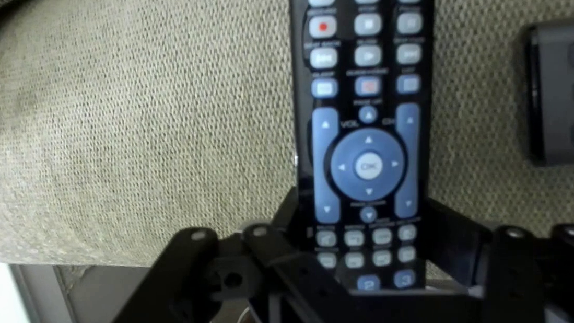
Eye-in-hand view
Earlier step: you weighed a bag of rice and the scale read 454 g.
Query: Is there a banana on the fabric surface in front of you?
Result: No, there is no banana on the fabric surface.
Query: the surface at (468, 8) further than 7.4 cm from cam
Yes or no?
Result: Yes.
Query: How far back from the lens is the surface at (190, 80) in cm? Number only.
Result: 20.9
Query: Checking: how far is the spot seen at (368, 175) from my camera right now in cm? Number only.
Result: 13.8
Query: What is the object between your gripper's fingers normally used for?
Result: Controlling a TV or other devices
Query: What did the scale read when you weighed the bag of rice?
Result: The scale read 454 g.
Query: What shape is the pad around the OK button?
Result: A round ring
